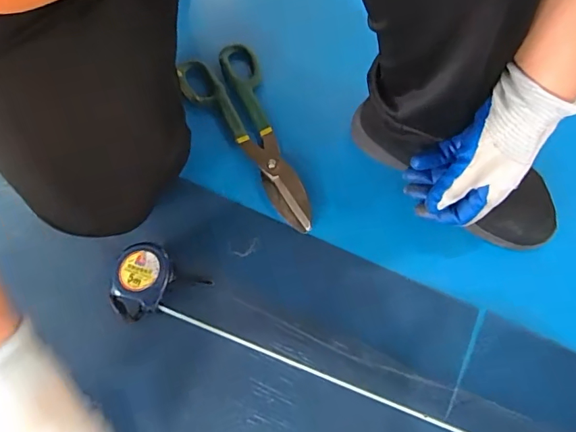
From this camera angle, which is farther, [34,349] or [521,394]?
[521,394]

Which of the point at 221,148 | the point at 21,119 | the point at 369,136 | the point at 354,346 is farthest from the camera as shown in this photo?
the point at 221,148

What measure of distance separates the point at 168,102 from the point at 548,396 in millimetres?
475

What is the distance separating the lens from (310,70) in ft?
2.328

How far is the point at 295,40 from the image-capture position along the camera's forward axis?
27.95 inches

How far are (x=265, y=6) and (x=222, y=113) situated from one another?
0.240m

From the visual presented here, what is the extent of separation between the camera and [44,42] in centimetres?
39.4

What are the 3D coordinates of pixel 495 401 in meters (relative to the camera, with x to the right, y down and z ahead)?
(0.200, 0.178, 0.437)

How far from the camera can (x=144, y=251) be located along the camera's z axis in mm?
497

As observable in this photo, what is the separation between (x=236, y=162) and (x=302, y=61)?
9.44 inches

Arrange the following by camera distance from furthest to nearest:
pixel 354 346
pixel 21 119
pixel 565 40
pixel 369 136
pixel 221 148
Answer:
pixel 221 148, pixel 369 136, pixel 354 346, pixel 21 119, pixel 565 40

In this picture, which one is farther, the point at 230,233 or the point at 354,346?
the point at 230,233

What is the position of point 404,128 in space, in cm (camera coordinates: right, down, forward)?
(11.5, -8.6, 43.9)

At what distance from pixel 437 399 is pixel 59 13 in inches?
19.44

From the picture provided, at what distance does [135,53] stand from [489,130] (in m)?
0.335

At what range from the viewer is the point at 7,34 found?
0.380 meters

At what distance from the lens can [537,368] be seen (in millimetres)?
444

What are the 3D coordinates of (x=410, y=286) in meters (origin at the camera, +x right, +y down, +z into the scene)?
(0.138, 0.079, 0.509)

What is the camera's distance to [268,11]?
715mm

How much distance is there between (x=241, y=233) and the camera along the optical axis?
1.775 ft

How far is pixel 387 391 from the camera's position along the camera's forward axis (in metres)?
0.447

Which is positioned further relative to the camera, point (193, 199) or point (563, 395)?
point (193, 199)

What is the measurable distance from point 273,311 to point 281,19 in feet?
1.534
